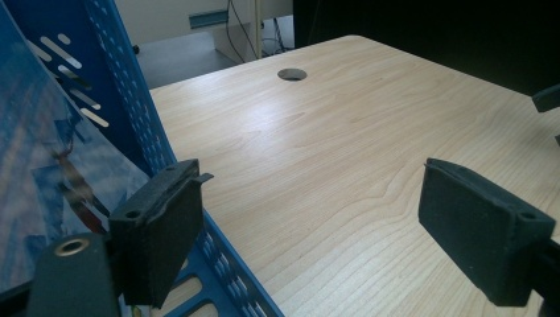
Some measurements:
the depth at the point at (421,124)? No need to be exact.
37 cm.
Say the depth of the point at (303,23). No need to be exact.
145 cm.
Find out if the point at (421,41) is farther than 100 cm from the camera
Return a boolean.
True
is the point at (118,123) behind the point at (470,77) depth-wise
Return a boolean.
False
From this vantage point, how far off is the point at (112,152)? No need to be exact.
23 cm.
Report the depth value at the point at (491,152). No need to be exact.
33 cm.
